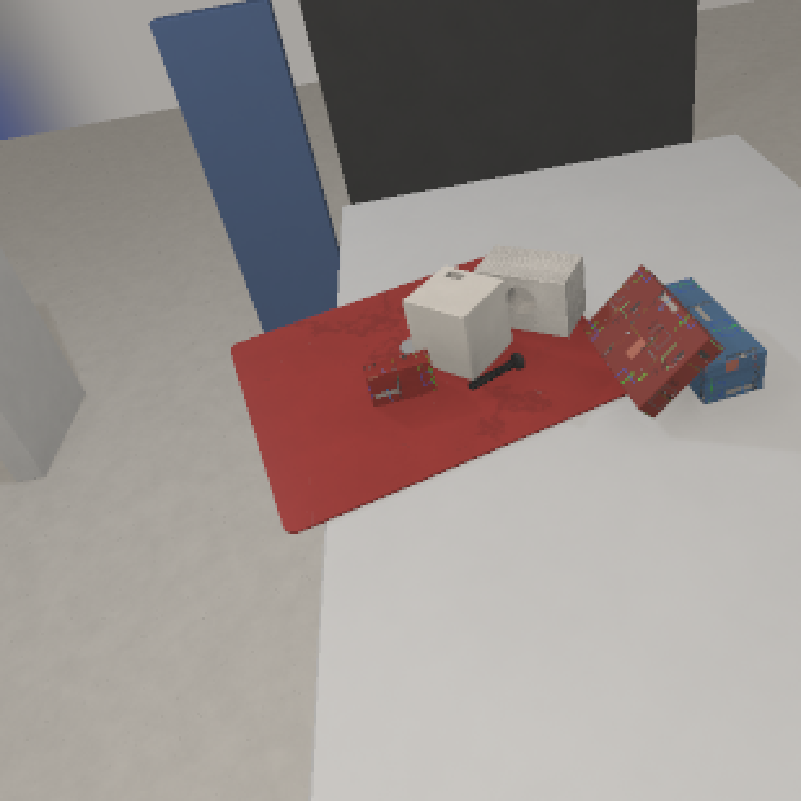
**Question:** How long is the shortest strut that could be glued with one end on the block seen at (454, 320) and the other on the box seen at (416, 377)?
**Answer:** 13 mm.

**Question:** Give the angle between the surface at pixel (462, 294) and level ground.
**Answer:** 1 deg.

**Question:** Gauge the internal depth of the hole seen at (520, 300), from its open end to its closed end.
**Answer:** 18 mm.

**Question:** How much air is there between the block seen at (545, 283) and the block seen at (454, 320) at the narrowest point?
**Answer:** 12 mm.

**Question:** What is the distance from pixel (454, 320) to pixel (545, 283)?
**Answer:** 91 mm.

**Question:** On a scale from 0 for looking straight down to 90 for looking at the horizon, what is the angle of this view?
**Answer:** 51 deg.

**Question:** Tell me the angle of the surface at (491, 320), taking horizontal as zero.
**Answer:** 90 deg.

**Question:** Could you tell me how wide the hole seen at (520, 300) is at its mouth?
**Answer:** 29 mm.

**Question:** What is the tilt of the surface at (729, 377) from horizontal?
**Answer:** 89 deg.

